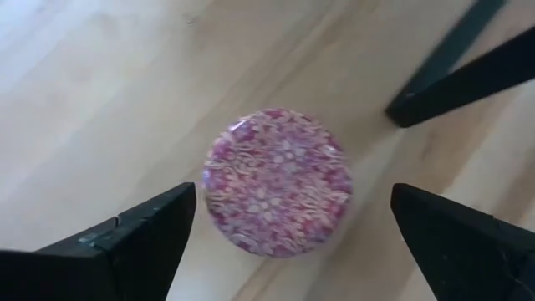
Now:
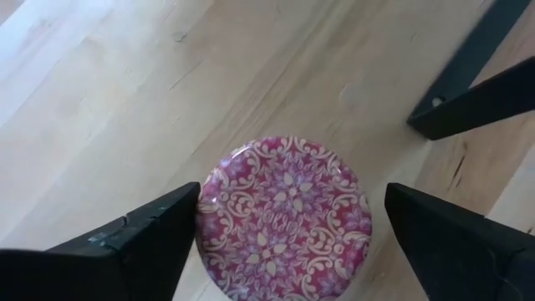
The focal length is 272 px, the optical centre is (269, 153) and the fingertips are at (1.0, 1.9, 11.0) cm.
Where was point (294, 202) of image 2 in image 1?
[289, 164]
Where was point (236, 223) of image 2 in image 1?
[240, 179]
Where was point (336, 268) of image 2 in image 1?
[322, 219]
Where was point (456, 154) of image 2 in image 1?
[423, 141]
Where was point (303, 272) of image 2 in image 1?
[294, 221]
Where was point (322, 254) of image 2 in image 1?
[311, 207]
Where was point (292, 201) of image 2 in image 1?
[288, 163]
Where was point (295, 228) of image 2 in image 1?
[289, 185]
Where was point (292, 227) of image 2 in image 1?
[287, 185]
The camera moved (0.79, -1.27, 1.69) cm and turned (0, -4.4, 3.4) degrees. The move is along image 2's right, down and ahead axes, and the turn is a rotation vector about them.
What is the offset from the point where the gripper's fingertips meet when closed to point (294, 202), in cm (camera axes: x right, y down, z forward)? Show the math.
In image 1: (289, 164)
Lens distortion: small
Corrected for the turn = (289, 164) rotated by (0, 4.4, -3.4) degrees = (311, 162)
Shift in y = 162 − 202 = -40 px
Pixels from centre = 162 − 153 = 9 px
Depth = (focal length × move down − pixels from centre × move ahead) / shift = (272 × (-1.27) − 9 × 1.69) / (-40) = (-345.44 − 15.21) / (-40) = -360.65 / (-40) = 9.0 cm
Right of the camera = (x − centre x) × depth / focal length = (294 − 269) × 9.0 / 272 = 0.8 cm
Down from the camera = (y − centre y) × depth / focal length = (202 − 153) × 9.0 / 272 = 1.6 cm
Offset = (right, down, depth) − fingertips = (0.8, 1.6, 9.0) − (1.0, 1.9, 11.0) = (-0.2, -0.3, -2.0) cm
Would closing now pinch that exact spot? yes
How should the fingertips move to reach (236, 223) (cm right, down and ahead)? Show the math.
In image 1: (240, 179)
Lens distortion: small
Corrected for the turn = (240, 179) rotated by (0, 4.4, -3.4) degrees = (263, 180)
Shift in y = 180 − 223 = -43 px
Pixels from centre = 180 − 153 = 27 px
Depth = (focal length × move down − pixels from centre × move ahead) / shift = (272 × (-1.27) − 27 × 1.69) / (-43) = (-345.44 − 45.63) / (-43) = -391.07 / (-43) = 9.1 cm
Right of the camera = (x − centre x) × depth / focal length = (236 − 269) × 9.1 / 272 = -1.1 cm
Down from the camera = (y − centre y) × depth / focal length = (223 − 153) × 9.1 / 272 = 2.3 cm
Offset = (right, down, depth) − fingertips = (-1.1, 2.3, 9.1) − (1.0, 1.9, 11.0) = (-2.1, 0.4, -1.9) cm
Would closing now pinch that exact spot? maybe
